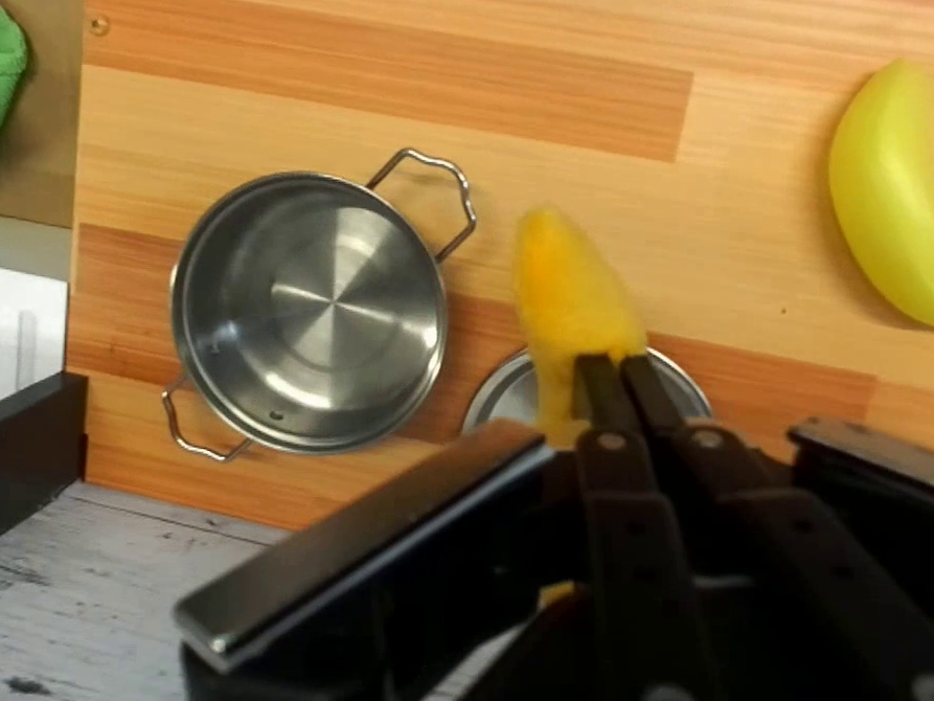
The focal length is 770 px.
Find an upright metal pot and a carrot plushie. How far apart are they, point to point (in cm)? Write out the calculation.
Upright metal pot: pixel (305, 314), depth ≈ 29.9 cm
Carrot plushie: pixel (569, 303), depth ≈ 17.9 cm
Gap across the image ≈ 9.1 cm
Depth gap = 29.9 - 17.9 = 12.0 cm
Total distance = √(gap across the image² + depth gap²) = √(9.1² + 12.0²) = 15.1 cm
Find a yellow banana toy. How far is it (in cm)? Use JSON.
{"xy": [897, 210], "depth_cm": 24.1}
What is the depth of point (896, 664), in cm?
7.0
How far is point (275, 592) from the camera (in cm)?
8.9
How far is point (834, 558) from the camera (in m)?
0.088
